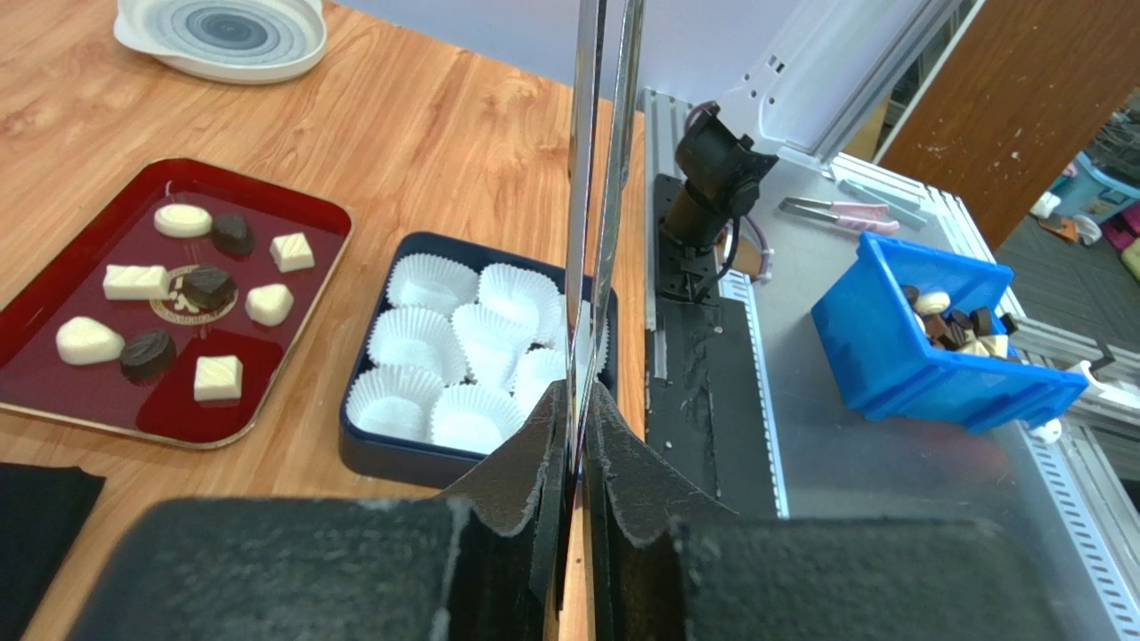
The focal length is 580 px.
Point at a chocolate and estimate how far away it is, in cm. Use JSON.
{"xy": [217, 377], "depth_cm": 38.0}
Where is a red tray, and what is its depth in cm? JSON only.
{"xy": [80, 394], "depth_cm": 35.8}
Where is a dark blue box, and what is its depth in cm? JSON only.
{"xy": [381, 461], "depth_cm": 37.2}
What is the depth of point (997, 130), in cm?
210.1
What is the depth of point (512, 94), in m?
0.726
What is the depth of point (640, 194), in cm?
68.4
